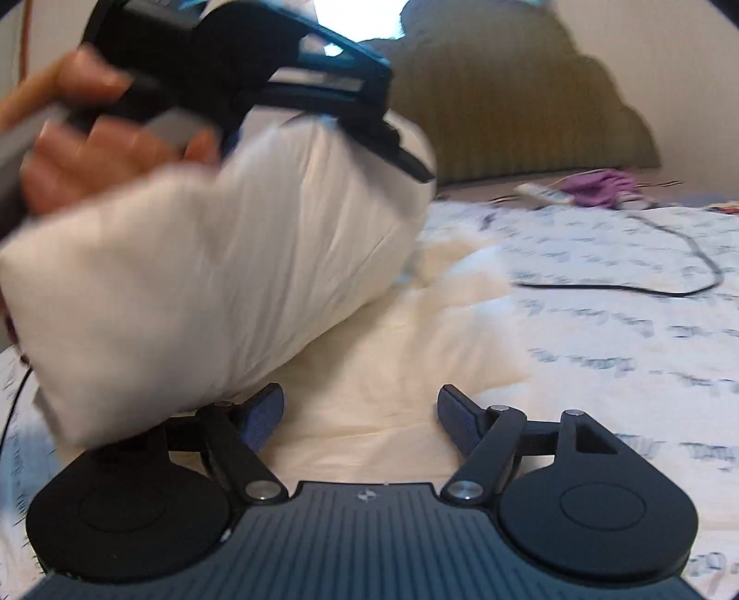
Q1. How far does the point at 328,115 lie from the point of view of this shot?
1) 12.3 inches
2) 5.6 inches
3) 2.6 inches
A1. 2

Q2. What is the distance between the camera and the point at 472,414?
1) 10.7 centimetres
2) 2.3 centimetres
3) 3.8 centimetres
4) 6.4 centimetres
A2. 1

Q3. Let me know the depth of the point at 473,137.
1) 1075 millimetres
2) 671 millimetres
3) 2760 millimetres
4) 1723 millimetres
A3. 1

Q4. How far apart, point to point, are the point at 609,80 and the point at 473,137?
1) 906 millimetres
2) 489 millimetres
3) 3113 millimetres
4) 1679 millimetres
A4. 1

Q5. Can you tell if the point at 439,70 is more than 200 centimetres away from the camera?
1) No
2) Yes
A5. 1

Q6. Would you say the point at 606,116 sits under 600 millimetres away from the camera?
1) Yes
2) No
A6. 2

